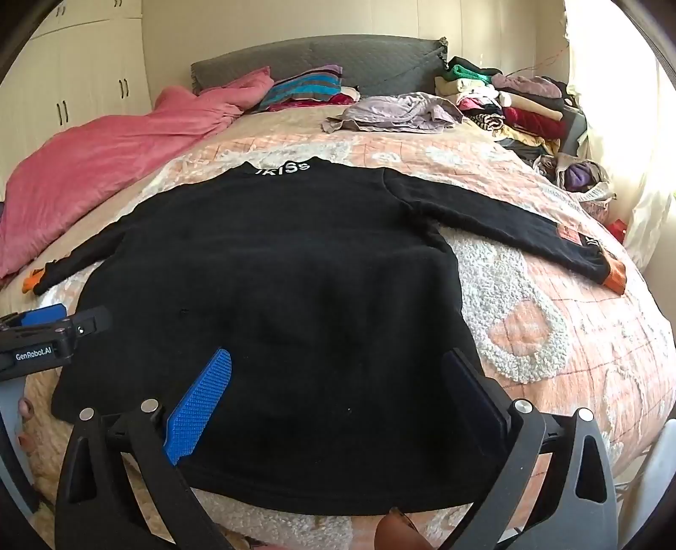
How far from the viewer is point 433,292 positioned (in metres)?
0.177

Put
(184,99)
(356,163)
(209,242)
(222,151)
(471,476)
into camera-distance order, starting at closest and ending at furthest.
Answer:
(471,476) → (209,242) → (356,163) → (222,151) → (184,99)

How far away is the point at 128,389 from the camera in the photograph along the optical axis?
0.131 meters

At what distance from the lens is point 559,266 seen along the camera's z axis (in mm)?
214

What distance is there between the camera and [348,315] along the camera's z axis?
0.176m

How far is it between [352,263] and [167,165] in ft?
2.076

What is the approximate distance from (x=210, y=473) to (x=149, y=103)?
326.1 cm

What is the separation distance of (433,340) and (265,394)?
109 mm

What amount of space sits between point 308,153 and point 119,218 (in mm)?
410

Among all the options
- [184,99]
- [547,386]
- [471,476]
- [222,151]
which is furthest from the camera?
[184,99]

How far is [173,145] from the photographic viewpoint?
0.756 metres

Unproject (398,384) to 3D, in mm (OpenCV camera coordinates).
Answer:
(35, 63, 139)

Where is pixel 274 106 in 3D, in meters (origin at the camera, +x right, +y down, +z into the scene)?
(-0.433, -1.148, 1.470)

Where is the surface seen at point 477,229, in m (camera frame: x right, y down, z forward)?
(0.148, -0.049, 0.246)

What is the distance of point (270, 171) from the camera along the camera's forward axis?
402 millimetres

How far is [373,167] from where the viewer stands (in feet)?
1.451

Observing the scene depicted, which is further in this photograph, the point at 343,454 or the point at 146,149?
the point at 146,149

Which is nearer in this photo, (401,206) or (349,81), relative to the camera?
(401,206)

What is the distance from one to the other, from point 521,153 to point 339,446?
1.809m

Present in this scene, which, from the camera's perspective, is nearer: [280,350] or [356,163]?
[280,350]

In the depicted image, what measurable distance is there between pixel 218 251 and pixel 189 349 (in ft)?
0.371

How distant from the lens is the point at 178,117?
79.2cm

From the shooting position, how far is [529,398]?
0.126 metres
